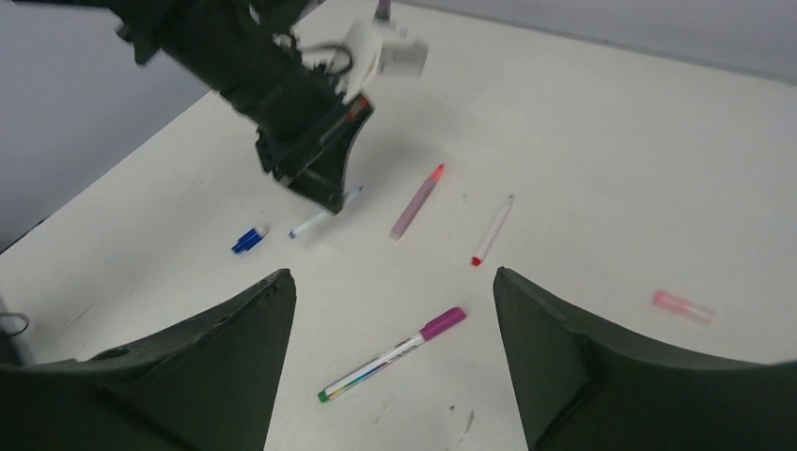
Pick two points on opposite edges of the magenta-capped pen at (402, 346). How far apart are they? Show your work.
True size ≈ 14.0 cm
Endpoints: (319, 398), (463, 310)
Size in the image = √((463 − 319)² + (398 − 310)²) = 169 px
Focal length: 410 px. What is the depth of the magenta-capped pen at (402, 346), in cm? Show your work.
Depth = focal length × true size ÷ size in the image = 410 × 14.0 ÷ 169 = 34.0 cm
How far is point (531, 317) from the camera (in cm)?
10.8
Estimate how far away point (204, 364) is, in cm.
7.9
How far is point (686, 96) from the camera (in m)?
0.441
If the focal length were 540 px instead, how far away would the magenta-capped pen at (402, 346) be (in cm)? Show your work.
Depth = focal length × true size ÷ size in the image = 540 × 14.0 ÷ 169 = 44.7 cm
